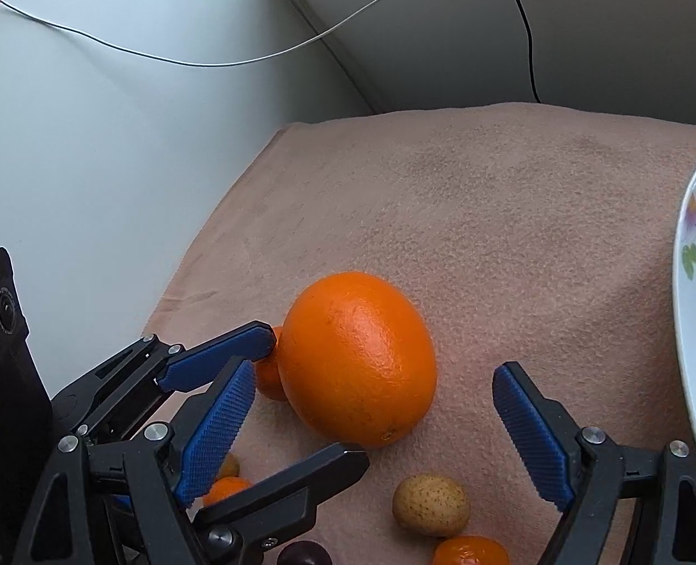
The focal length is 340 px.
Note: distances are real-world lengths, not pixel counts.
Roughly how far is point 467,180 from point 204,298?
24.1 centimetres

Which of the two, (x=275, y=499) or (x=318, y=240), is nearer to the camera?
(x=275, y=499)

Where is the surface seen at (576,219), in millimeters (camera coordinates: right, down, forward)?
(111, -30, 137)

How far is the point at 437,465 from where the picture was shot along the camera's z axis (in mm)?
125

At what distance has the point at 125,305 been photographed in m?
0.302

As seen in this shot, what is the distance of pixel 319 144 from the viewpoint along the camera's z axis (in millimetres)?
311

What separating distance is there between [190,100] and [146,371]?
29.7 cm

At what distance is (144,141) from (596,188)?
1.227 ft

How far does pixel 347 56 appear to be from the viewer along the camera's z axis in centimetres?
39.6

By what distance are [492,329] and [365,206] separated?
0.410ft

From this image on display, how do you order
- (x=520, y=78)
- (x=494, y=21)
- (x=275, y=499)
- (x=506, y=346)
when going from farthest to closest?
(x=520, y=78) > (x=494, y=21) > (x=506, y=346) > (x=275, y=499)

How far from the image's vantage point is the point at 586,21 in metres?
0.177

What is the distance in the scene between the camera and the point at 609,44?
0.181 m

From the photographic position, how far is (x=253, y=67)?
0.337m

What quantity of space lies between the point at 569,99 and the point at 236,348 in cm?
37.7

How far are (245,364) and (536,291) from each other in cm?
12.4

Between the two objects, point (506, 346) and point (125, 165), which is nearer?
point (506, 346)

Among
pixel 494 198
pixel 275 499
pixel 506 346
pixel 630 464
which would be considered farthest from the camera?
pixel 494 198

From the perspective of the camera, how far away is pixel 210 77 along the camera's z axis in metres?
0.305

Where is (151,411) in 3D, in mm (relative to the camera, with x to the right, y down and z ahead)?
(-93, 60, 132)

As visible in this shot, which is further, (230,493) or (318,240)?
(318,240)

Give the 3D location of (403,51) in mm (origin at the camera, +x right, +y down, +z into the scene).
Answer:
(63, -280, 342)

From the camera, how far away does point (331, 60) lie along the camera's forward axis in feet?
1.343
